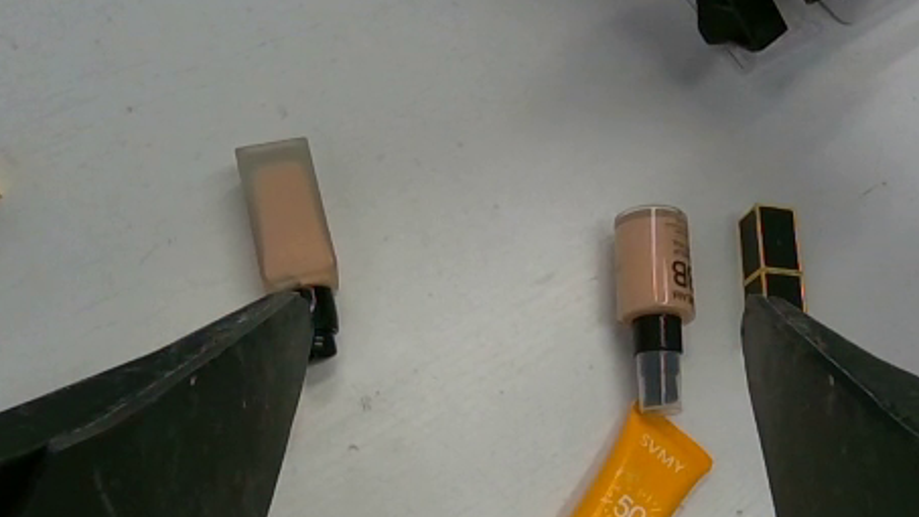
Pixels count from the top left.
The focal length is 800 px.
**Moving the brown cylindrical lipstick away from the photo's centre by pulling: which side is the puller on, left or right?
A: left
B: right**
B: right

**Moving the beige square bottle at (x=287, y=213) which way, right or left, would make it less off-centre in the picture?
A: left
B: right**
B: right

**If a person looks straight into the lens, is the brown cylindrical lipstick on their left side relative to the beige square bottle at (x=287, y=213)?
A: yes
B: no**
A: yes

**Does the right side of the frame lie nearer to the black-gold case at (x=769, y=252) than the left side does?
A: no
B: yes**
B: yes

